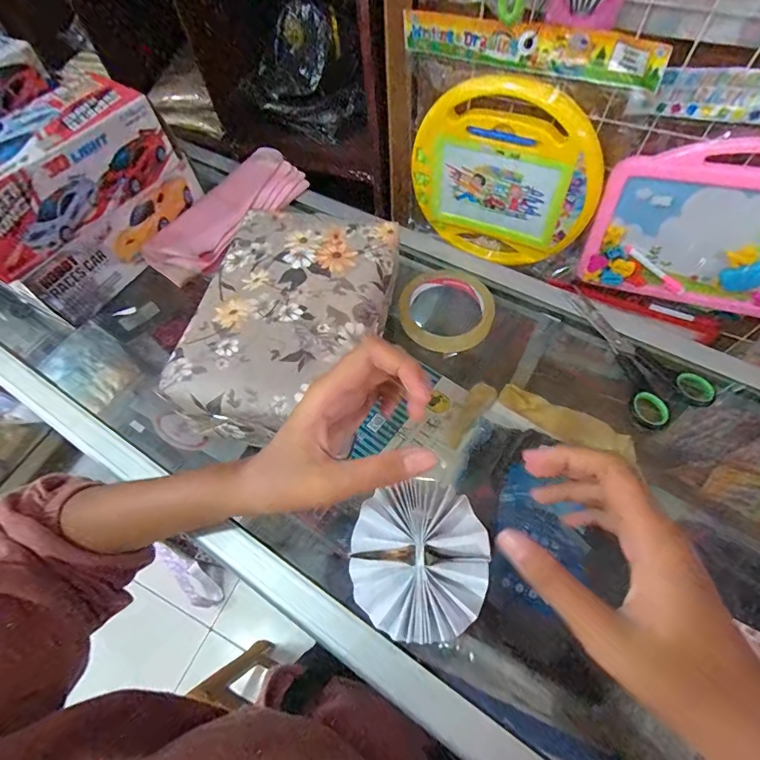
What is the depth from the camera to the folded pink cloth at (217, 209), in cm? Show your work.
Edges: (158, 272), (290, 163)
Actual span parallel to the image plane ≈ 20.9 cm
Span in pixels = √((290 - 158)² + (272 - 163)²) = 171 px
Focal length ≈ 410 px
Distance from the camera = focal length · actual span / span in pixels = 410 · 20.9 / 171 = 50.1 cm
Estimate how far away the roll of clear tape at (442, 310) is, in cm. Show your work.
Edges: (398, 312), (495, 312)
Actual span parallel to the image plane ≈ 10.0 cm
Span in pixels = 495 - 398 = 97 px
Distance from the camera = focal length · actual span / span in pixels = 410 · 10.0 / 97 = 42.3 cm
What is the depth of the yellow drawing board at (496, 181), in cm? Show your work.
Edges: (410, 170), (604, 170)
Actual span parallel to the image plane ≈ 29.9 cm
Span in pixels = 604 - 410 = 194 px
Distance from the camera = focal length · actual span / span in pixels = 410 · 29.9 / 194 = 63.2 cm
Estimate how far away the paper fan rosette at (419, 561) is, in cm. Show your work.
Edges: (419, 478), (420, 645)
Actual span parallel to the image plane ≈ 12.1 cm
Span in pixels = √((420 - 419)² + (645 - 478)²) = 167 px
Distance from the camera = focal length · actual span / span in pixels = 410 · 12.1 / 167 = 29.7 cm
